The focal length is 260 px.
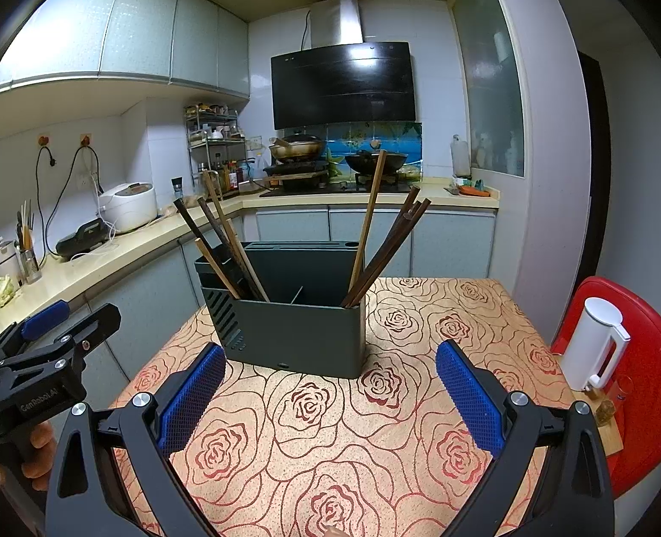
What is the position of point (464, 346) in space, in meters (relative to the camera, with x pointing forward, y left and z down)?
(0.349, -0.204, 0.118)

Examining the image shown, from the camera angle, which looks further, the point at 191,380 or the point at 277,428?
the point at 277,428

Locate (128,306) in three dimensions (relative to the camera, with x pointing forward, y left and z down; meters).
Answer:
(0.610, 0.607, 0.111)

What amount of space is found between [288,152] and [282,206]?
31.0cm

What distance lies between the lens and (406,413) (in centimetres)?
26.1

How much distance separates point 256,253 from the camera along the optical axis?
322 mm

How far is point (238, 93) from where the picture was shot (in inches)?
52.49

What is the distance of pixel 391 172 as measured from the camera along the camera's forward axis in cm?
124.5

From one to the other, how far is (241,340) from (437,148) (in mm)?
1529

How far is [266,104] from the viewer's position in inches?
58.04

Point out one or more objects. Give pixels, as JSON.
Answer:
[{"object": "red plastic stool", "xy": [644, 397]}, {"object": "white lidded jug", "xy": [595, 342]}]

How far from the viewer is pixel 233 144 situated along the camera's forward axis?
1.477m

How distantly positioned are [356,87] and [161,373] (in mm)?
1556

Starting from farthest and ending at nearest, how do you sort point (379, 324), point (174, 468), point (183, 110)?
point (183, 110)
point (379, 324)
point (174, 468)

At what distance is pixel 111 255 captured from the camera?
59.1 cm

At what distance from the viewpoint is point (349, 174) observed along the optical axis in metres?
1.572

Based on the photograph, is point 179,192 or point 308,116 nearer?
point 179,192

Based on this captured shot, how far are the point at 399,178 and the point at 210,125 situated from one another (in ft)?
3.841
